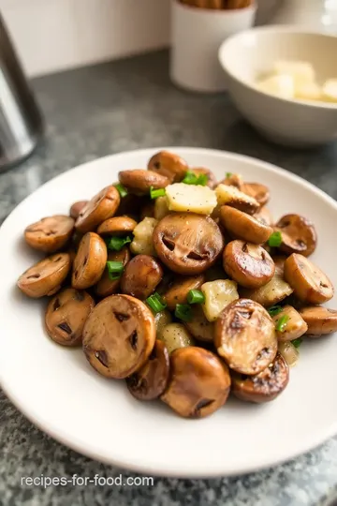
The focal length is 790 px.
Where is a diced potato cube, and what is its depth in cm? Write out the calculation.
Location: (191, 199)
Endpoints: (166, 193), (215, 202)
Span in the image = √((215 - 166)² + (202 - 193)²) = 50 px
Real span ≈ 3.1 cm
Distance = focal length · real span / span in the image = 790 · 3.1 / 50 = 49.0 cm
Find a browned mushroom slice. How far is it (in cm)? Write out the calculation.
Location: (119, 335)
Endpoints: (108, 377), (129, 296)
Span in the image = √((129 - 108)² + (377 - 296)²) = 84 px
Real span ≈ 4.6 cm
Distance = focal length · real span / span in the image = 790 · 4.6 / 84 = 43.3 cm
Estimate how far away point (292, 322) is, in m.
0.45
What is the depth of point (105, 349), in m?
0.44
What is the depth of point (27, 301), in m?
0.47
